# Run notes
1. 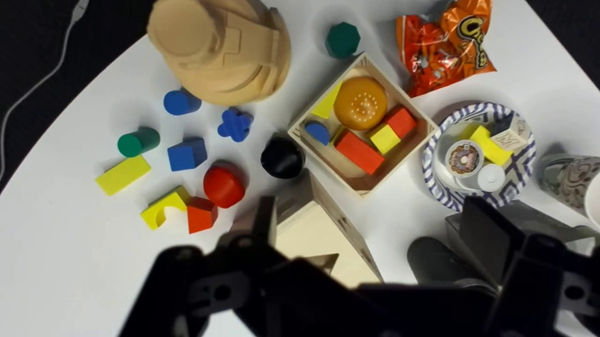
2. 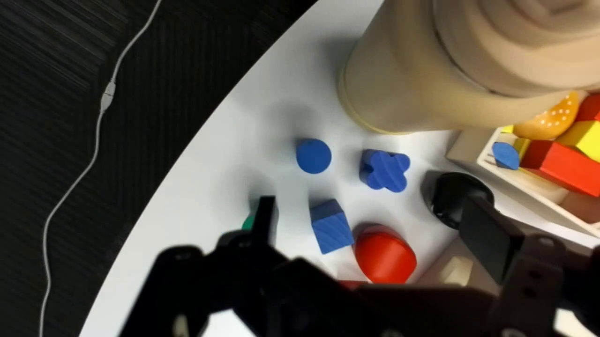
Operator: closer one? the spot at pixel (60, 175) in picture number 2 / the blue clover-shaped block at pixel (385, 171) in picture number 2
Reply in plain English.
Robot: Should be the blue clover-shaped block at pixel (385, 171) in picture number 2.
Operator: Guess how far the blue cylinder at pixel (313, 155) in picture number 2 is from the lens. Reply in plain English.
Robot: Close to 282 mm.
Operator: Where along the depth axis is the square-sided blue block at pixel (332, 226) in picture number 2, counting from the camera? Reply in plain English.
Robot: Maybe 290 mm.
